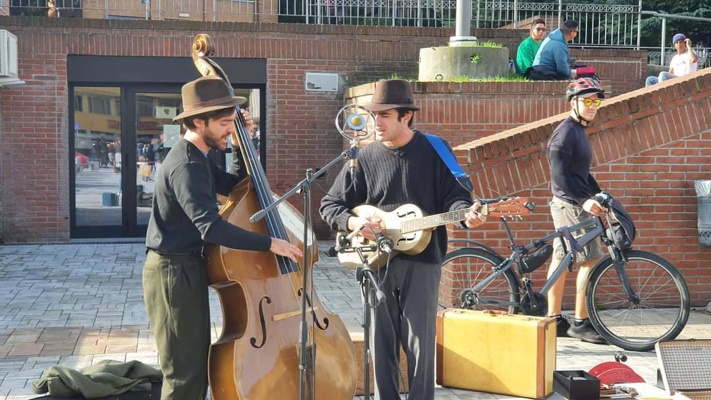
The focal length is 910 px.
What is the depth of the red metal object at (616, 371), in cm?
579.3
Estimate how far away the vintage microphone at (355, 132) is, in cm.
460.9
